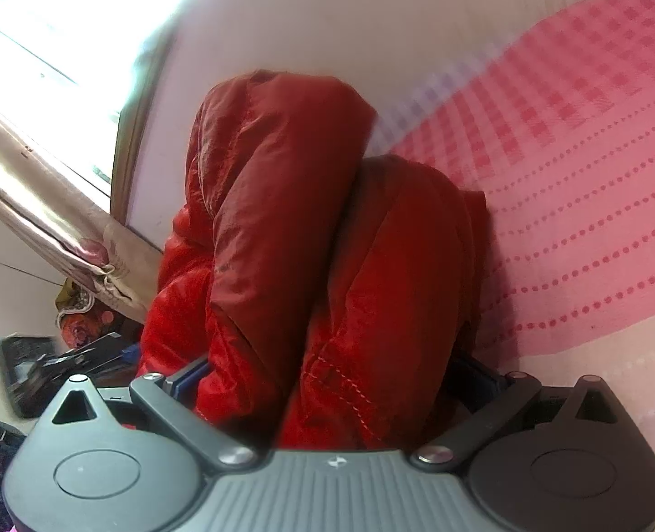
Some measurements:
Input: Depth estimate for the spot at pixel (x=579, y=41), please. Report lengths in metres.
Output: 0.154m.
Input: Depth estimate for the spot at pixel (x=77, y=318), please. Report lengths in metres.
Output: 1.061m.
Input: Depth estimate for the spot at pixel (x=83, y=303), please. Report lengths in metres.
Output: 1.088m.
Input: Depth estimate for the spot at pixel (x=132, y=336), please. Report lengths in metres.
Output: 1.123m.
Input: Depth estimate for the spot at pixel (x=527, y=187), please. Report lengths in metres.
Output: 0.150m.
Input: Depth estimate for the spot at pixel (x=529, y=298), please. Report lengths in metres.
Output: 0.125m.
